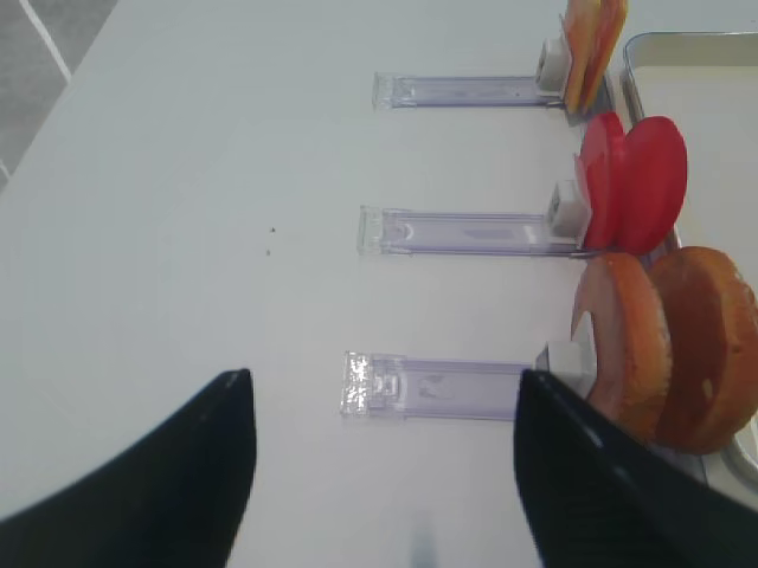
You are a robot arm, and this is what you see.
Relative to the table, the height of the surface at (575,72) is 36 mm.
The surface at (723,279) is 95 mm above the table.
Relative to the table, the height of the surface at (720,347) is 88 mm.
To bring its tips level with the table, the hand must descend 202 mm.
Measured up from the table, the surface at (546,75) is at 21 mm.
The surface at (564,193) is 42 mm above the table.
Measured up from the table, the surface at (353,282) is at 0 mm.
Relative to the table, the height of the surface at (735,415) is 75 mm.
